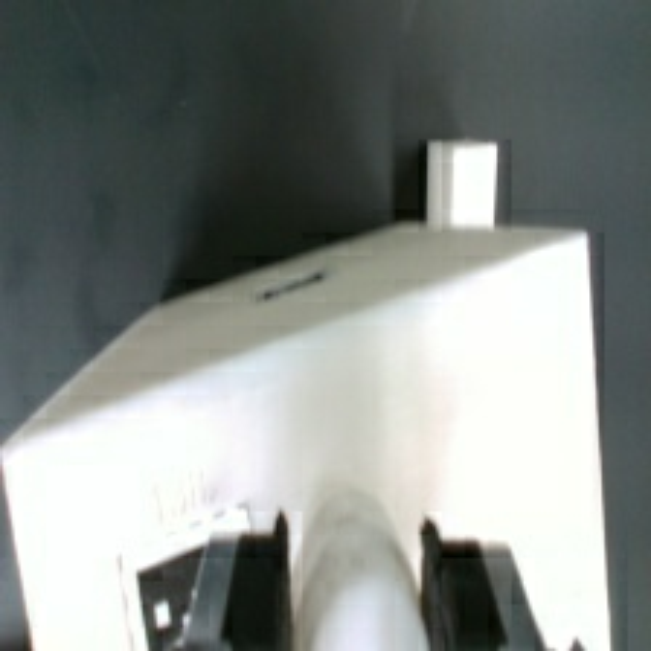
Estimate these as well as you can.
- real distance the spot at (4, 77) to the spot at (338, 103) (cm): 14
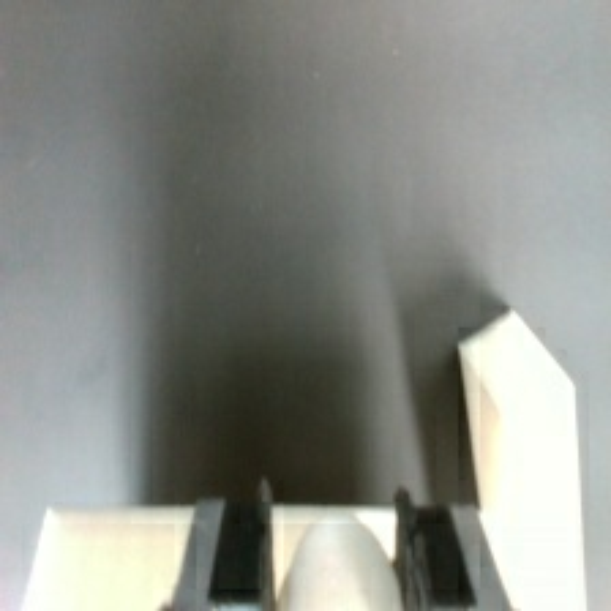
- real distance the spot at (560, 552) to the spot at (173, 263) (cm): 14
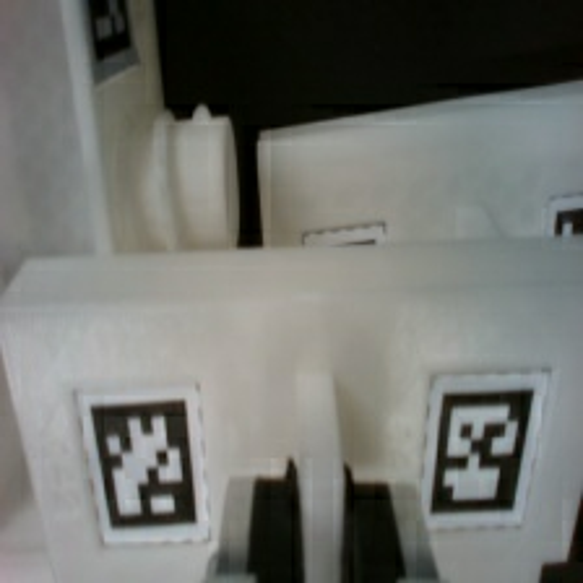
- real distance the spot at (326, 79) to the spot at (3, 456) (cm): 14
